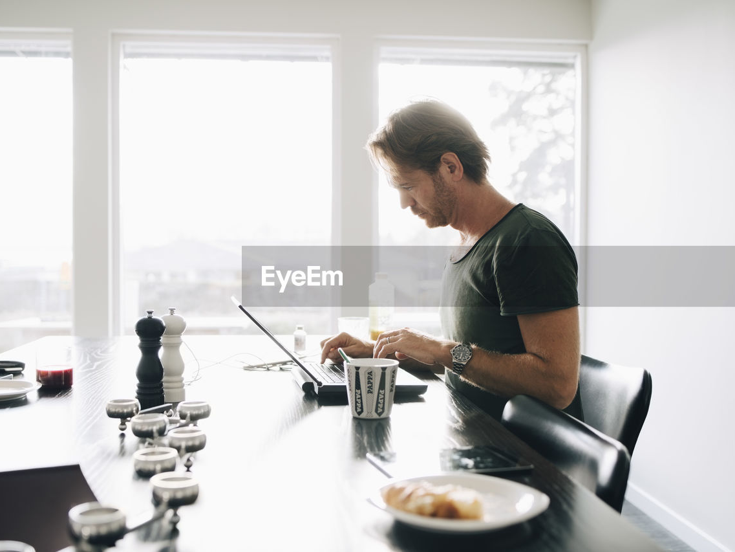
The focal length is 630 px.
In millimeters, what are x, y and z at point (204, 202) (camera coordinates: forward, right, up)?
(3392, -873, 395)

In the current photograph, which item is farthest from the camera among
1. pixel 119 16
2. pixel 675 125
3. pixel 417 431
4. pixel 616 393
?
pixel 119 16

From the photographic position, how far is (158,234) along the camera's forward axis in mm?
3388

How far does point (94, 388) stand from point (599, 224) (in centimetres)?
268

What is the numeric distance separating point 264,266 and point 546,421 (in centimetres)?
260

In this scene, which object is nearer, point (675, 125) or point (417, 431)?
point (417, 431)

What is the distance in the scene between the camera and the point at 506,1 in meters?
3.34

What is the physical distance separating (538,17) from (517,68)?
0.28 metres

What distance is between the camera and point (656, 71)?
274 centimetres

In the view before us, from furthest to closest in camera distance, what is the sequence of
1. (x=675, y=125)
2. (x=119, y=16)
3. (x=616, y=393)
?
(x=119, y=16)
(x=675, y=125)
(x=616, y=393)

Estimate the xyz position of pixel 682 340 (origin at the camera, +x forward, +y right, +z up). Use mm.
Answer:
(2546, 1266, -257)

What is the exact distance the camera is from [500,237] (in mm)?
1458

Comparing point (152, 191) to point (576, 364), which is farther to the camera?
point (152, 191)

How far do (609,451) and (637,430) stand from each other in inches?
16.9

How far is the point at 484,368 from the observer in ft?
4.49

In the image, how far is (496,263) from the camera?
1428 millimetres

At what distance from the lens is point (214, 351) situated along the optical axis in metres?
2.00

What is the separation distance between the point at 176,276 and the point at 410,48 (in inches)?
68.8

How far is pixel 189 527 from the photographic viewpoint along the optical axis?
0.67 metres

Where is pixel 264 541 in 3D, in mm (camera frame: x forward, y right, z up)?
(635, -104, -266)

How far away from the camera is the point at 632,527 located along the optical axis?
66cm

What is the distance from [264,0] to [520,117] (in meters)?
1.50

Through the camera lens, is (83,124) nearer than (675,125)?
No
